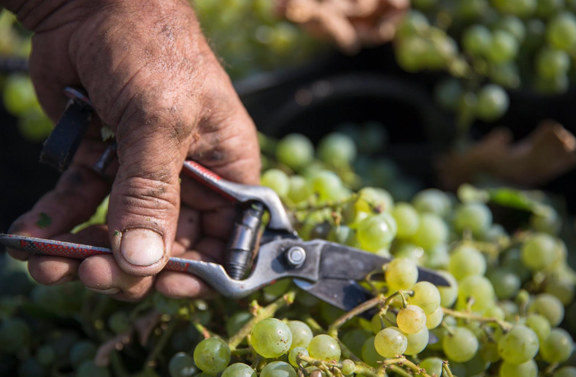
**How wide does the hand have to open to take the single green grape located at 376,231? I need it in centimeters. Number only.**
1.5

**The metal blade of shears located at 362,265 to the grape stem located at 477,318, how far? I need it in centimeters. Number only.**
4.6

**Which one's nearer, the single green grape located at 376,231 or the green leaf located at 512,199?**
single green grape

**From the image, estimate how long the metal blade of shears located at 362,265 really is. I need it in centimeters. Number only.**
4.7

